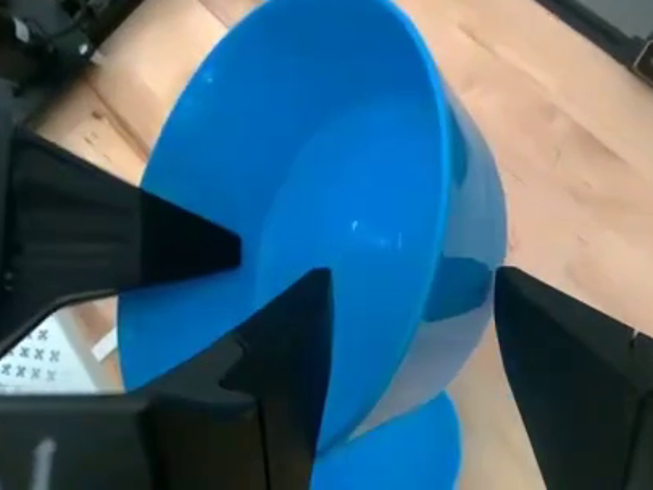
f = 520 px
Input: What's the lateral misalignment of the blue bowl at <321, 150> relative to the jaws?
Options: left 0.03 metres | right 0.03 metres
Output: left 0.03 metres
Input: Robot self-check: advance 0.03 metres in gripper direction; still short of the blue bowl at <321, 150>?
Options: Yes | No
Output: Yes
